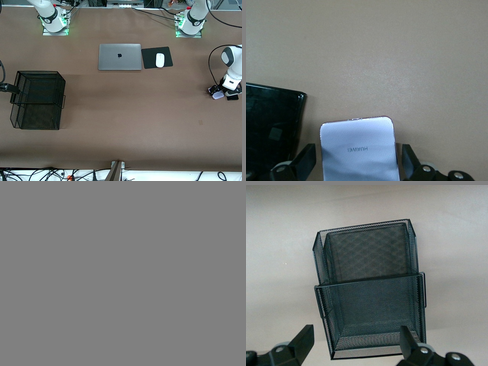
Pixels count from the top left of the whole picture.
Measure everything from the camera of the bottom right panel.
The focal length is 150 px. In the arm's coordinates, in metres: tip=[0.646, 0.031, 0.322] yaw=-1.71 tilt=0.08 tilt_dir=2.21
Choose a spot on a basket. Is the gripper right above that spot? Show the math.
Basket: pixel (370, 291)
Where the gripper would land: (369, 277)
Gap right in the image ≈ 0.006 m
Gap up in the image ≈ -0.043 m
Image right, in the arm's axes = (cos(yaw), sin(yaw)) = (cos(-1.71), sin(-1.71)) = (-0.139, -0.990)
Image up, in the arm's axes = (-sin(yaw), cos(yaw)) = (0.990, -0.139)
Move = gap right × image right + gap up × image up = 0.006 × (-0.139, -0.990) + (-0.043) × (0.990, -0.139) = (-0.043, 0.000) m
Goal = tip + move = (0.646, 0.031) + (-0.043, 0.000) = (0.603, 0.031) m
Distance to move = √((-0.043)² + 0.000²) = 0.043 m
Lined up (within 0.02 m)? 0.043 ≥ 0.02, so no
